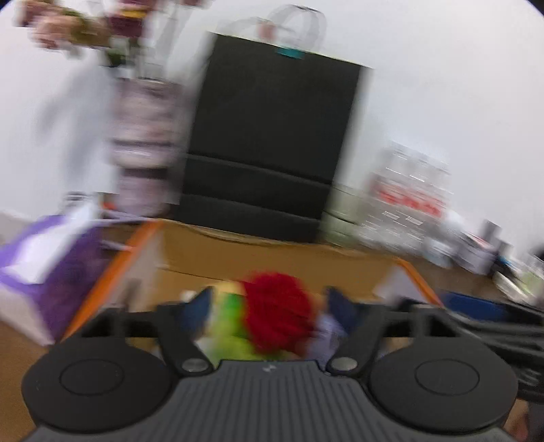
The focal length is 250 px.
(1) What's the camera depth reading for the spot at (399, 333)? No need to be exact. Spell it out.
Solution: Eight centimetres.
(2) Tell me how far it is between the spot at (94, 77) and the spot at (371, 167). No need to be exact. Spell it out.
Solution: Sixty-six centimetres.
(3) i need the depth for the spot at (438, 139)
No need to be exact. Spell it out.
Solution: Forty-seven centimetres.
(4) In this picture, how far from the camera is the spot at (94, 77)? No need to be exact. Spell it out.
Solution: Thirty-nine centimetres.
